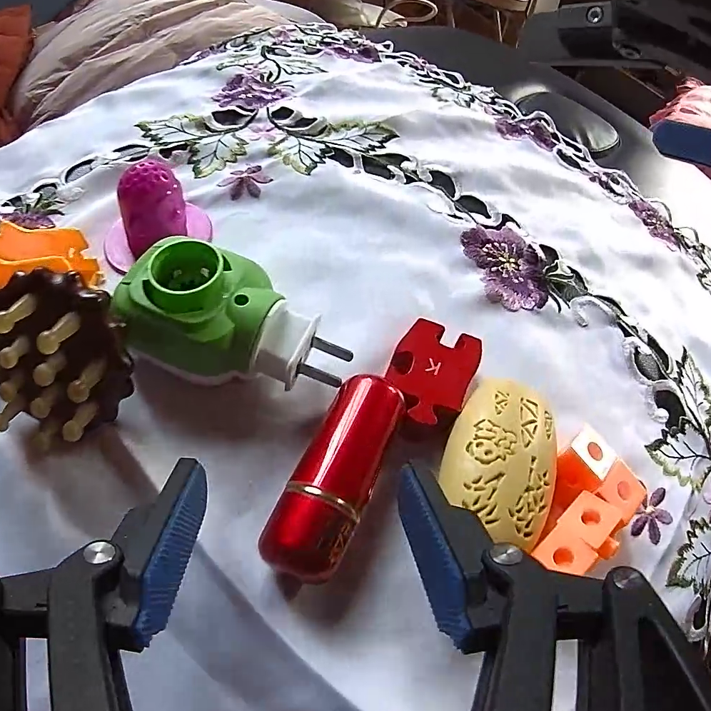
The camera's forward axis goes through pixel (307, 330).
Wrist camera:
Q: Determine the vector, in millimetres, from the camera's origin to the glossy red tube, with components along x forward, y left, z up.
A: (117, -2, -50)
